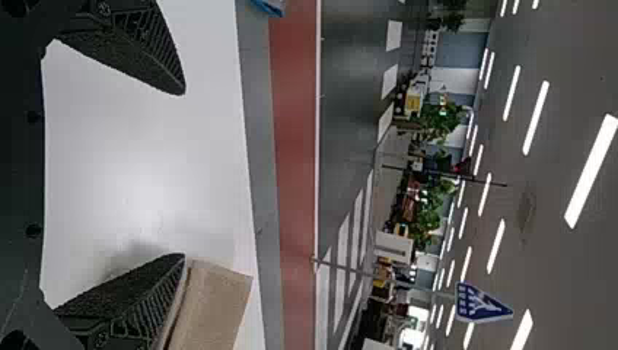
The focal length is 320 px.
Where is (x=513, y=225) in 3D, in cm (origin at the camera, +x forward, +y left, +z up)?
(567.3, -370.7, -93.6)

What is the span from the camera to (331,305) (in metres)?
5.024

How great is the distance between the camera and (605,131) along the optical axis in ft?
10.262

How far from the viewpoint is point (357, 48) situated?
4103mm

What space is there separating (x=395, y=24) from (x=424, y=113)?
3.131 m

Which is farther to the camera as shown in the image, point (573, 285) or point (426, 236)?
point (426, 236)

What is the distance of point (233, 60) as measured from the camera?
39.7 centimetres

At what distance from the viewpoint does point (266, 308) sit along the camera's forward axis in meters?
2.627

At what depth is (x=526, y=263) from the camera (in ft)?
15.548

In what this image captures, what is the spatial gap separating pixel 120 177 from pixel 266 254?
2.277 meters

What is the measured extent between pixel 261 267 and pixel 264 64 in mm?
1475

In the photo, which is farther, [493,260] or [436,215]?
[436,215]

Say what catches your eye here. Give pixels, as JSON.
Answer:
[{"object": "brown towel", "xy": [212, 306]}]

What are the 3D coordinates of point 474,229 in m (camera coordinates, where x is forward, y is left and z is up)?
(8.764, -4.612, -1.564)

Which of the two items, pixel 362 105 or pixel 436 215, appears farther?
pixel 436 215

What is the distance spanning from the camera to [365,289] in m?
8.185

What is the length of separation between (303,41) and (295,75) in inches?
11.79

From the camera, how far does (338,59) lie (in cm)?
342.0
